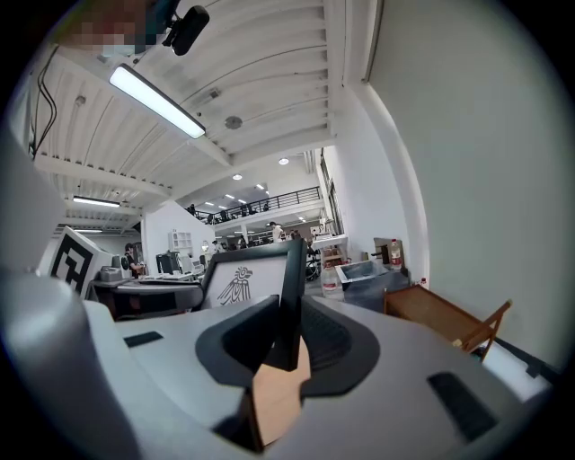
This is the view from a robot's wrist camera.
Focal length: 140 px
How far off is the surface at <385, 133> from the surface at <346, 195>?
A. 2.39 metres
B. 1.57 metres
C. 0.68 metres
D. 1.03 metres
B
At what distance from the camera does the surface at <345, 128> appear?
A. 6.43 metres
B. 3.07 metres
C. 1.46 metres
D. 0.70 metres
C
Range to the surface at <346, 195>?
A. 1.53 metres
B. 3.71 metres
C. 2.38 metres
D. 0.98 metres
C
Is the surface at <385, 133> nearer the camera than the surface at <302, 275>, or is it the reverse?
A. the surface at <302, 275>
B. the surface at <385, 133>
A
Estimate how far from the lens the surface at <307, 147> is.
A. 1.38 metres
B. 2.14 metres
B
